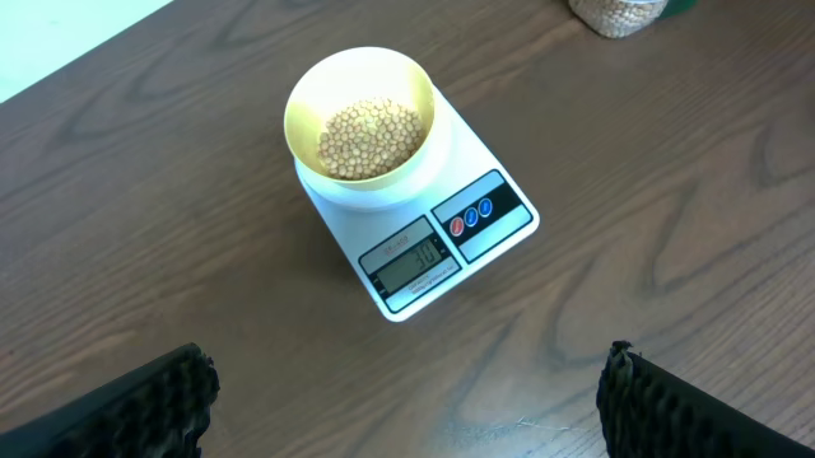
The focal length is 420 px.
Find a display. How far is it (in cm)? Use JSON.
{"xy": [420, 258], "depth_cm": 33.8}
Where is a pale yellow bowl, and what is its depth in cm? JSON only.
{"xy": [363, 74], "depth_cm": 34.6}
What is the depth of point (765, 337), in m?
0.306
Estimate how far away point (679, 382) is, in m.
0.074
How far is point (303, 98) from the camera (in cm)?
33.5
